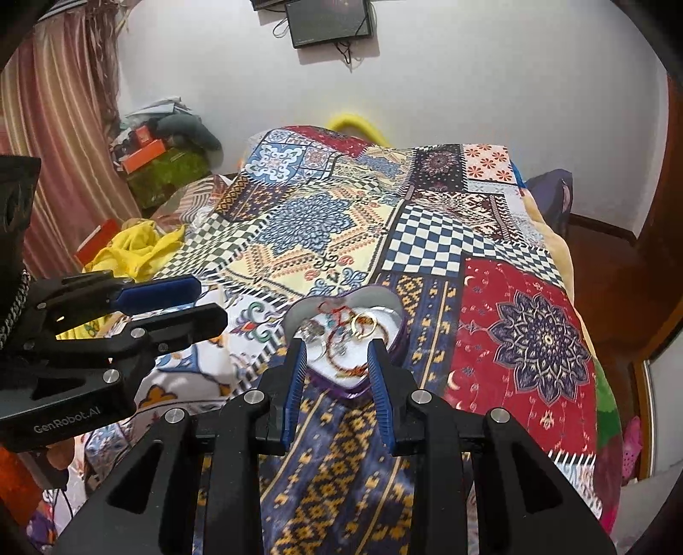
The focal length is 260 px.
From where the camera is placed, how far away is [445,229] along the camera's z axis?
0.307 metres

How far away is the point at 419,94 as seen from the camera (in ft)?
3.265

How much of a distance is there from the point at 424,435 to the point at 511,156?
1.516m

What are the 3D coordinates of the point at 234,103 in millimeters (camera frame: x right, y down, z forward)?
(-598, -1092, 1253)

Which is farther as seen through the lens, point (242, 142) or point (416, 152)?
point (242, 142)

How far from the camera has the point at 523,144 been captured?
96.2cm

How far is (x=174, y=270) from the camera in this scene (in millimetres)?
410

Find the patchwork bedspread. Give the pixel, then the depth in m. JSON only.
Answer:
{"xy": [324, 230], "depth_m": 0.322}

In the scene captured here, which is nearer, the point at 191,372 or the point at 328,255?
the point at 191,372

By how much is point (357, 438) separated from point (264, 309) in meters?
0.157

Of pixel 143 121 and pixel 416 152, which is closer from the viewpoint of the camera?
pixel 416 152

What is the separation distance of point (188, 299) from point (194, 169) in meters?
1.726

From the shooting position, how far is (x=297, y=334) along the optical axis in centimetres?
20.7

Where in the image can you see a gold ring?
(363, 326)

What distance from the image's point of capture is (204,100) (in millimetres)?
1258

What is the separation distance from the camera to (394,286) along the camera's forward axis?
259 millimetres

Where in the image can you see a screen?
(328, 18)

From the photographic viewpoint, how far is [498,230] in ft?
1.184

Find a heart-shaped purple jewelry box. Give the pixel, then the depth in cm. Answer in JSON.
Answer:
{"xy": [386, 305], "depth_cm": 21.1}

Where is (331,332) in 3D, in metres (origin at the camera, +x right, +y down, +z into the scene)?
(-0.001, 0.041, 0.214)

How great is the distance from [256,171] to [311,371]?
1.745 ft
